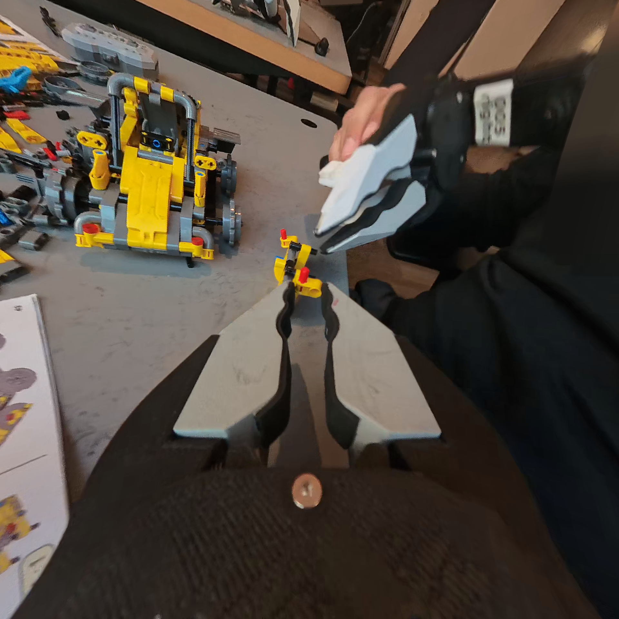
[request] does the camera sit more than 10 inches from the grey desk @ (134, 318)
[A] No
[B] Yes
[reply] [A] No
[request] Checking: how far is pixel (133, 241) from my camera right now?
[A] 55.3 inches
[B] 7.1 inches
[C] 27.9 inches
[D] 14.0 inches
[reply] [B] 7.1 inches
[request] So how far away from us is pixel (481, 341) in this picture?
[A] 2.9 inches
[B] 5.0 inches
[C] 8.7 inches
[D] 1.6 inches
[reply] [C] 8.7 inches
